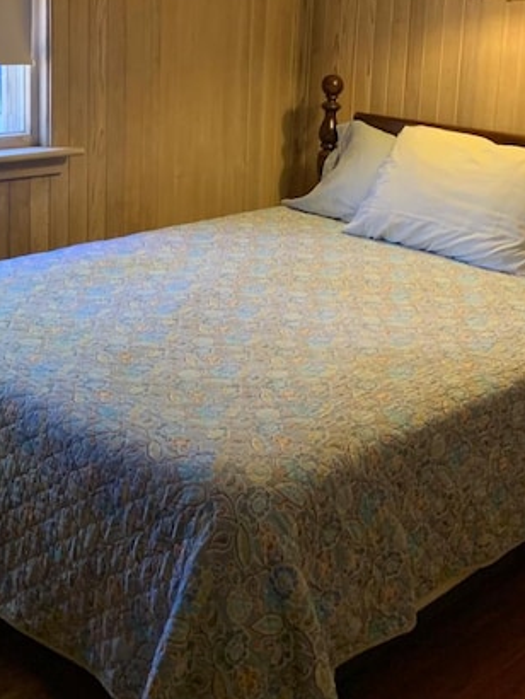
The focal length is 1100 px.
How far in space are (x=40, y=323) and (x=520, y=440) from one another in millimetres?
1137

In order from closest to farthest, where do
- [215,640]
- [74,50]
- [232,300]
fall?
[215,640] → [232,300] → [74,50]

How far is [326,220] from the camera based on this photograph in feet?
12.6

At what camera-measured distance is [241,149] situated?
168 inches

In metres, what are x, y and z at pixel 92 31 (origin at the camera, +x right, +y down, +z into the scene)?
(-0.58, -1.07, 3.63)

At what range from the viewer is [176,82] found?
3.95 meters

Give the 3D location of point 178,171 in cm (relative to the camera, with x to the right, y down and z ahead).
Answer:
(-32, -66, 407)

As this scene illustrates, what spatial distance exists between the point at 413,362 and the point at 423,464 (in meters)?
0.32

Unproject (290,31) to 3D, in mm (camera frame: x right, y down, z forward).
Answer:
(114, -1271, 4294)

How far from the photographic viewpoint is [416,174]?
3.55m

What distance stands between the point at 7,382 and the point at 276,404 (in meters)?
0.56

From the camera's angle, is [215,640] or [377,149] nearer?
[215,640]

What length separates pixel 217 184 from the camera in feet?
13.9

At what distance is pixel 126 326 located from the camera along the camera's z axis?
2.62 metres

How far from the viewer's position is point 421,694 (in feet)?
7.99

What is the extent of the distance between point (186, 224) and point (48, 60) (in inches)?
29.5

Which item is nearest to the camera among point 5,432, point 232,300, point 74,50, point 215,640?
point 215,640

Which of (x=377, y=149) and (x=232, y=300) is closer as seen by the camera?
(x=232, y=300)

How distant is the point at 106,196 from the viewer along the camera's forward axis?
3857mm

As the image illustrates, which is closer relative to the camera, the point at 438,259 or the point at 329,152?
the point at 438,259

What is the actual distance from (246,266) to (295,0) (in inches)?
62.2

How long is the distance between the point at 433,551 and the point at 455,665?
37cm

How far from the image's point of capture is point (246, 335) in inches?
103
